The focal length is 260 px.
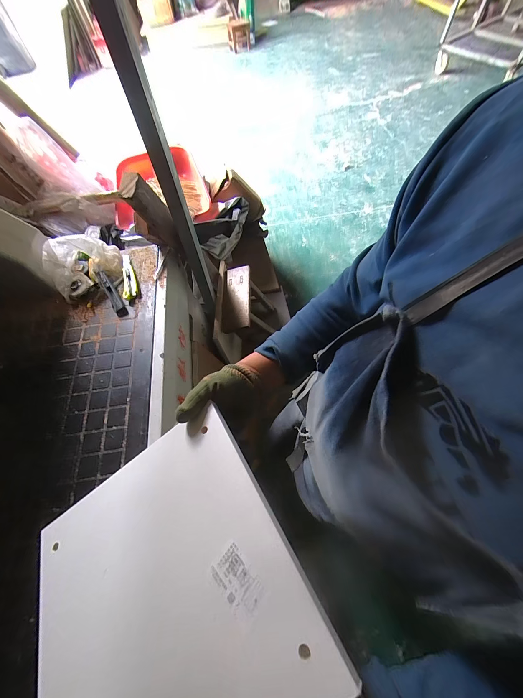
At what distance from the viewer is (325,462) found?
324 millimetres

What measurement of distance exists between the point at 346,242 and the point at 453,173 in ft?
6.743

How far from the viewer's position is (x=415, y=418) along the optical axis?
203 millimetres

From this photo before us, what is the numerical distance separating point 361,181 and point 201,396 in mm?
2763

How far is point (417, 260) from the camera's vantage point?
20.9 cm

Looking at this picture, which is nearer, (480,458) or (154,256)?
(480,458)

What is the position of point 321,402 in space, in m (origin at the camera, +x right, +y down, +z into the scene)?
(0.078, 0.069, 0.338)

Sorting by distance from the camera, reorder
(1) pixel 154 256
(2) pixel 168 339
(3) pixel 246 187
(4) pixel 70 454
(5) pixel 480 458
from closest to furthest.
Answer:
(5) pixel 480 458
(4) pixel 70 454
(2) pixel 168 339
(1) pixel 154 256
(3) pixel 246 187

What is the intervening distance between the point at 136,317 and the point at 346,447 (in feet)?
2.201

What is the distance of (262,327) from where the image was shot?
3.883ft

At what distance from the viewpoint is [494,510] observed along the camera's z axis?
159 millimetres

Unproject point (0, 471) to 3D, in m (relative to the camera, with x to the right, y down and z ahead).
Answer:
(-0.549, 0.258, 0.546)

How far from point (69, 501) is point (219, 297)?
2.723 feet

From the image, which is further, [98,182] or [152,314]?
[98,182]

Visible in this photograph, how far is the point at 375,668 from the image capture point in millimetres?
240

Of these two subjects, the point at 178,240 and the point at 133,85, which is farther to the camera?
the point at 178,240

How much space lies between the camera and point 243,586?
0.244 metres

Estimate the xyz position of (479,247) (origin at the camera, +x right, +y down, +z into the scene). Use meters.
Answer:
(0.140, -0.065, 0.166)

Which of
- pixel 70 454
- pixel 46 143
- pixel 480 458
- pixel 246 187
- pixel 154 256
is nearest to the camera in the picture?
pixel 480 458

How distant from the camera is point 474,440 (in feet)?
0.549

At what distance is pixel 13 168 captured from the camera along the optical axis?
117.7 cm

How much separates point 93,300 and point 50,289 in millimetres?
119

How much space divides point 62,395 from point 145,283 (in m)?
0.377
